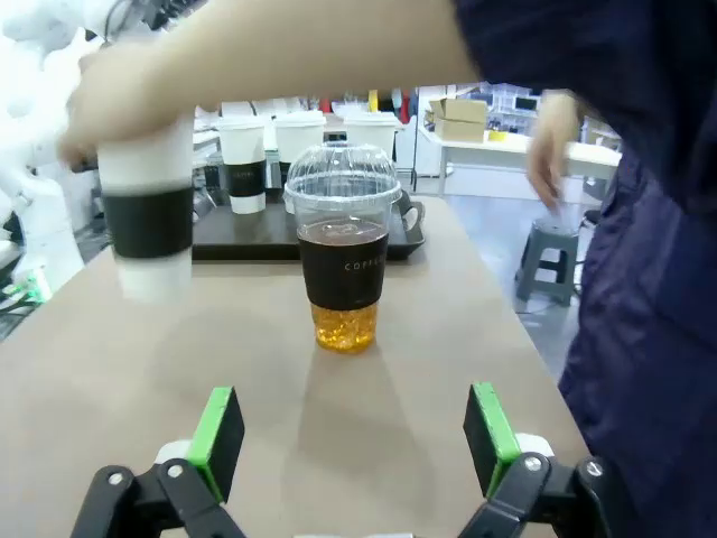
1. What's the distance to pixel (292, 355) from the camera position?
Close to 35.7 cm.
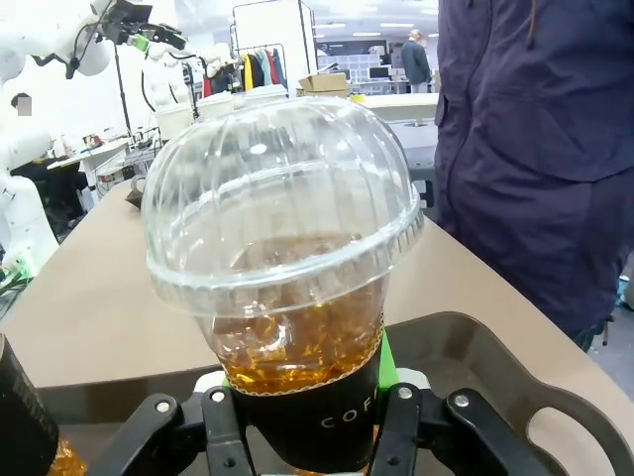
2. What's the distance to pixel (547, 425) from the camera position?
Close to 16.8 cm.
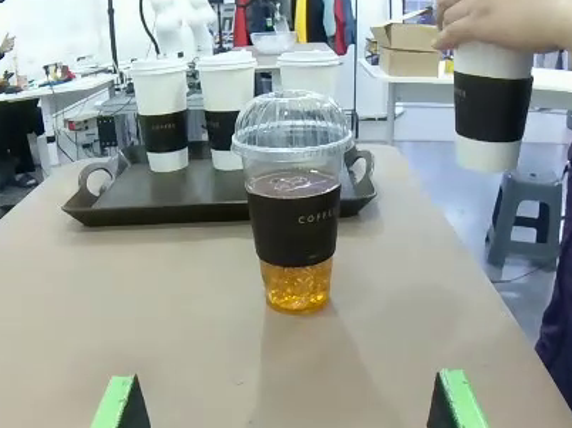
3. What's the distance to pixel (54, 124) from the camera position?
Close to 241.5 cm.
